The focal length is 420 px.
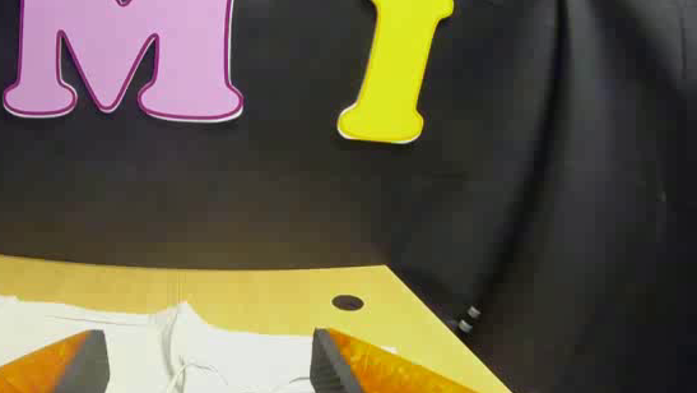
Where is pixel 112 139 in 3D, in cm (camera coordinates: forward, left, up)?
(52.6, 34.7, 9.4)

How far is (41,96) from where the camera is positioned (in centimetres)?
43.1

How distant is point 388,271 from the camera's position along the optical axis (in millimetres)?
867

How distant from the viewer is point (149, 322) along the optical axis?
1.645 feet

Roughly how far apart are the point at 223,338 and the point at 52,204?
37.6 centimetres

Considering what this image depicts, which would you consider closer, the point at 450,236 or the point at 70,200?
the point at 70,200

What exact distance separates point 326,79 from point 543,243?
0.55 m

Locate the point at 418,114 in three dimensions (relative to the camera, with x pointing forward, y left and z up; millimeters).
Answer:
(704, -130, 158)

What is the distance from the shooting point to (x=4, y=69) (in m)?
0.39

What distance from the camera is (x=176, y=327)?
48.6 centimetres

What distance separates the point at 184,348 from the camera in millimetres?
452

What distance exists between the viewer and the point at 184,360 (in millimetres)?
425

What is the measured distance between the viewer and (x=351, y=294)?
2.420ft

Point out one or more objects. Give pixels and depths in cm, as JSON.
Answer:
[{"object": "waist", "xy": [219, 368], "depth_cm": 44.2}]

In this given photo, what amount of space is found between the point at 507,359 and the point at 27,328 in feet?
2.68

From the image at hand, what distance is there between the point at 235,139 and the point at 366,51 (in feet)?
0.86
